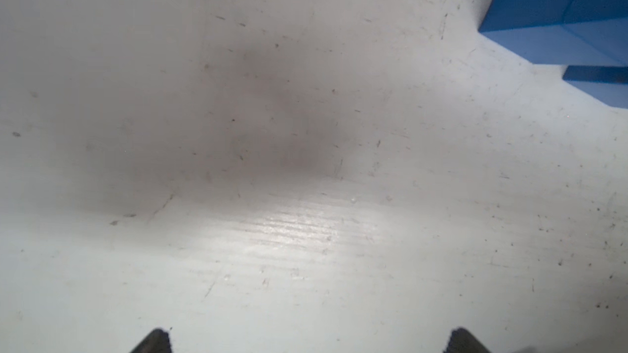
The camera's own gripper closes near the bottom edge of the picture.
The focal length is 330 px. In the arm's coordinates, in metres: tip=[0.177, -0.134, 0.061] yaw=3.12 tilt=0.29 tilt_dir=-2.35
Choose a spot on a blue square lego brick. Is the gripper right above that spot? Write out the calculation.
Blue square lego brick: at (619, 87)
Spot straight below the gripper: (282, 248)
Error right in the picture ≈ 0.128 m
Error up in the picture ≈ 0.064 m
Picture right, in the arm's axes = (cos(yaw), sin(yaw)) = (cos(3.12), sin(3.12)) = (-1.000, 0.022)
Picture up, in the arm's axes = (-sin(yaw), cos(yaw)) = (-0.022, -1.000)
Move = error right × picture right + error up × picture up = 0.128 × (-1.000, 0.022) + 0.064 × (-0.022, -1.000) = (-0.129, -0.061) m
New position = tip + move = (0.177, -0.134) + (-0.129, -0.061) = (0.048, -0.195) m
Length of the move = √((-0.129)² + (-0.061)²) = 0.143 m
Lined up (within 0.02 m)? 0.143 ≥ 0.02, so no
